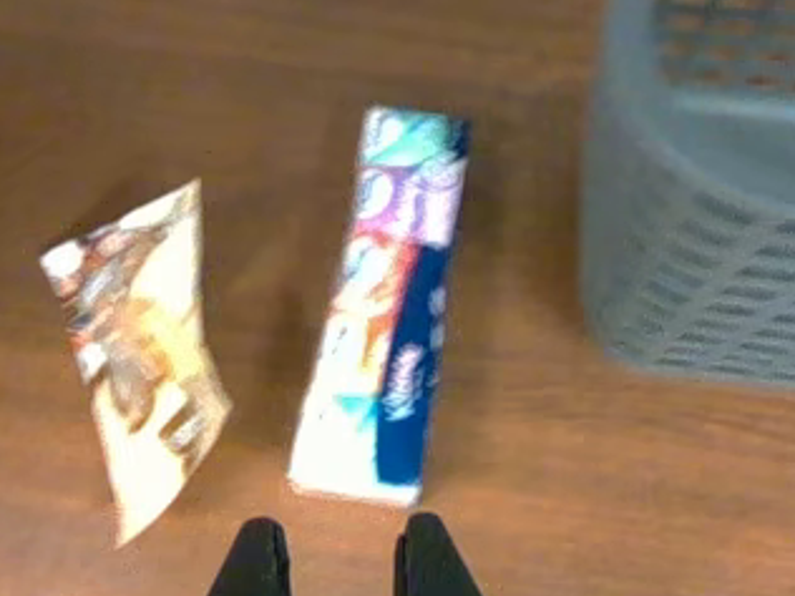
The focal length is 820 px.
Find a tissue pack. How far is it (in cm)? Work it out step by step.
Pixel: (388, 310)
Edge pixels: (332, 297), (444, 313)
Size in the image = sqrt((444 - 332)**2 + (313 - 297)**2) = 113 px
Physical size ~ 7.0 cm
Distance from the camera = focal length * physical size / size in the image = 820 * 7.0 / 113 = 50.8 cm
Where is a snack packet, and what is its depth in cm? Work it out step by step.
Pixel: (144, 345)
Edge pixels: (119, 218), (190, 478)
Size in the image = sqrt((190 - 119)**2 + (478 - 218)**2) = 270 px
Physical size ~ 17.6 cm
Distance from the camera = focal length * physical size / size in the image = 820 * 17.6 / 270 = 53.5 cm
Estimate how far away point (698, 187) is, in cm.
30.4
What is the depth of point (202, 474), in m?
0.515
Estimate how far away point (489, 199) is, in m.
0.610
